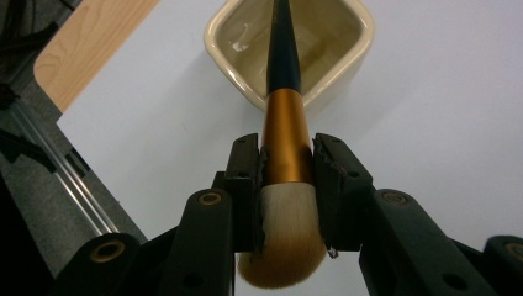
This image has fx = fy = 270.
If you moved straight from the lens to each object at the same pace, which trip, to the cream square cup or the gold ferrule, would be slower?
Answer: The cream square cup.
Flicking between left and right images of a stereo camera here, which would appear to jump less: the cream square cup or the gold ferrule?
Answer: The cream square cup.
